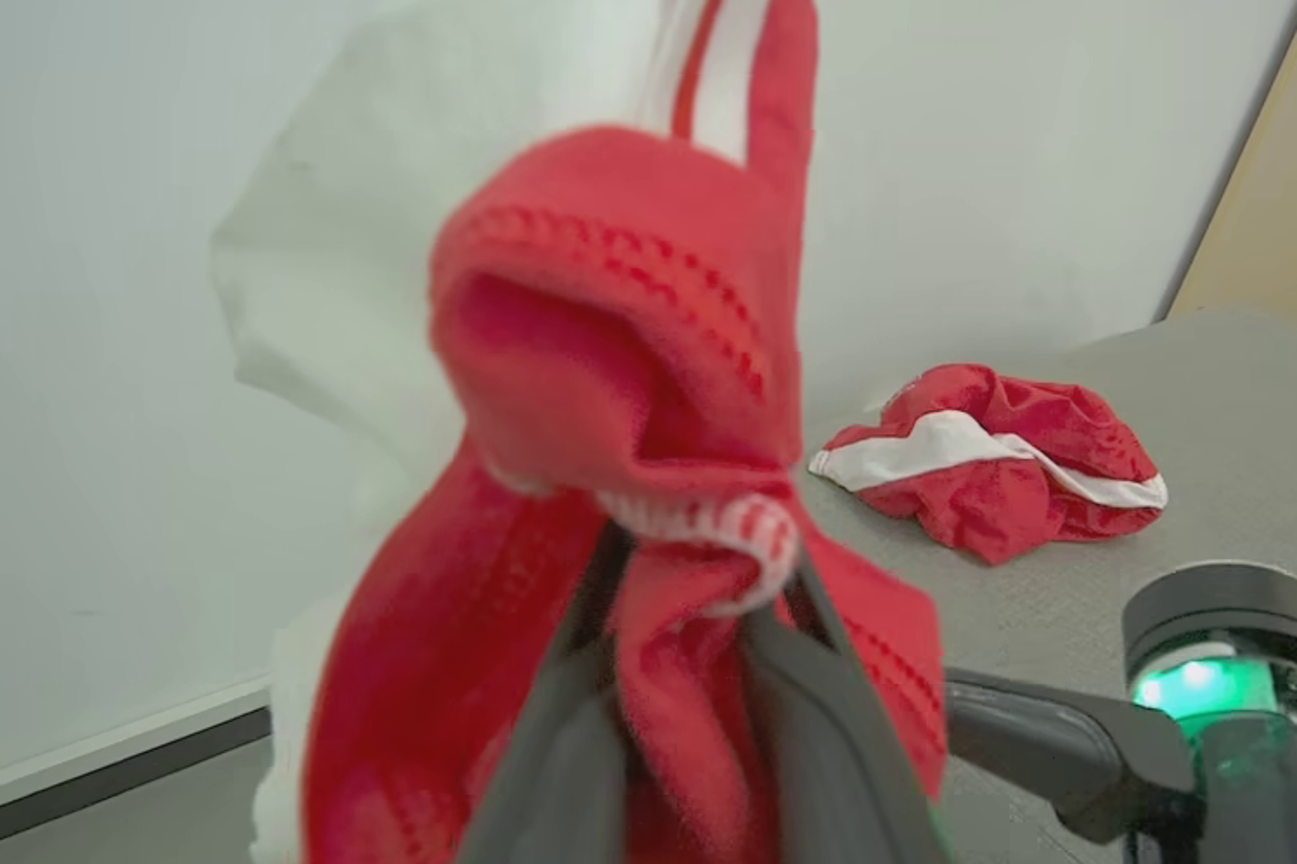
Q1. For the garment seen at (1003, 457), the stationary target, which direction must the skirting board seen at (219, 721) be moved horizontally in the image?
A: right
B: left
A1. A

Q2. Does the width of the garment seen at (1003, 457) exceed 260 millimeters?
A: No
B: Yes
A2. A

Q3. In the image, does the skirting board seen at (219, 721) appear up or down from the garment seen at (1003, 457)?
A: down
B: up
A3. A

